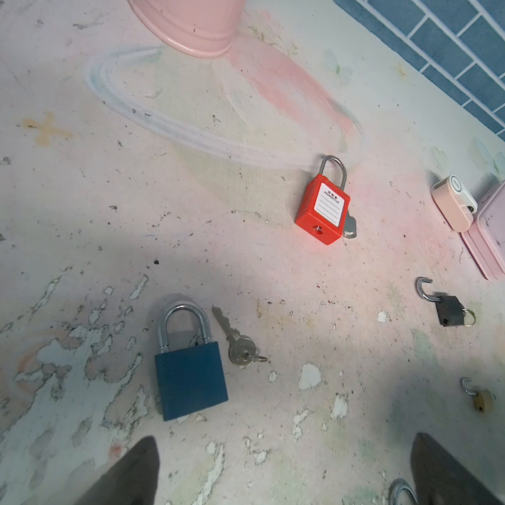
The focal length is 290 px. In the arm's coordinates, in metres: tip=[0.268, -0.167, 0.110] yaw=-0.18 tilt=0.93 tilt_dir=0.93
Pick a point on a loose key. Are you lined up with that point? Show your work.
Loose key: pixel (235, 344)
Going straight down, the gripper lands at: (191, 422)
Offset right in the image ≈ 0.025 m
Offset up in the image ≈ 0.044 m
Image right, in the arm's axes = (cos(yaw), sin(yaw)) = (cos(-0.18), sin(-0.18)) = (0.984, -0.179)
Image up, in the arm's axes = (-sin(yaw), cos(yaw)) = (0.179, 0.984)
Move = offset right × image right + offset up × image up = 0.025 × (0.984, -0.179) + 0.044 × (0.179, 0.984) = (0.032, 0.039) m
New position = tip + move = (0.268, -0.167) + (0.032, 0.039) = (0.300, -0.128) m
Distance to move = √(0.032² + 0.039²) = 0.050 m
Lined up (within 0.02 m)? 0.050 ≥ 0.02, so no
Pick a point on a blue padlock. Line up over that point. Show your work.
Blue padlock: pixel (191, 382)
Going straight down, the gripper lands at: (191, 422)
Offset right in the image ≈ -0.006 m
Offset up in the image ≈ 0.021 m
Image right, in the arm's axes = (cos(yaw), sin(yaw)) = (cos(-0.18), sin(-0.18)) = (0.984, -0.179)
Image up, in the arm's axes = (-sin(yaw), cos(yaw)) = (0.179, 0.984)
Move = offset right × image right + offset up × image up = -0.006 × (0.984, -0.179) + 0.021 × (0.179, 0.984) = (-0.002, 0.022) m
New position = tip + move = (0.268, -0.167) + (-0.002, 0.022) = (0.266, -0.145) m
Distance to move = √((-0.002)² + 0.022²) = 0.022 m
Lined up before the move (within 0.02 m)? 0.022 ≥ 0.02, so no
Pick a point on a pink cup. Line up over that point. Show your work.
Pink cup: pixel (188, 23)
Going straight down, the gripper lands at: (191, 422)
Offset right in the image ≈ -0.035 m
Offset up in the image ≈ 0.270 m
Image right, in the arm's axes = (cos(yaw), sin(yaw)) = (cos(-0.18), sin(-0.18)) = (0.984, -0.179)
Image up, in the arm's axes = (-sin(yaw), cos(yaw)) = (0.179, 0.984)
Move = offset right × image right + offset up × image up = -0.035 × (0.984, -0.179) + 0.270 × (0.179, 0.984) = (0.014, 0.272) m
New position = tip + move = (0.268, -0.167) + (0.014, 0.272) = (0.282, 0.105) m
Distance to move = √(0.014² + 0.272²) = 0.272 m
Lined up before the move (within 0.02 m)? 0.272 ≥ 0.02, so no
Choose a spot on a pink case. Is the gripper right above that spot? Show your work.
Pink case: pixel (500, 230)
Going straight down, the gripper lands at: (191, 422)
Offset right in the image ≈ 0.385 m
Offset up in the image ≈ 0.205 m
Image right, in the arm's axes = (cos(yaw), sin(yaw)) = (cos(-0.18), sin(-0.18)) = (0.984, -0.179)
Image up, in the arm's axes = (-sin(yaw), cos(yaw)) = (0.179, 0.984)
Move = offset right × image right + offset up × image up = 0.385 × (0.984, -0.179) + 0.205 × (0.179, 0.984) = (0.416, 0.133) m
New position = tip + move = (0.268, -0.167) + (0.416, 0.133) = (0.684, -0.034) m
Distance to move = √(0.416² + 0.133²) = 0.437 m
Lined up (within 0.02 m)? 0.437 ≥ 0.02, so no
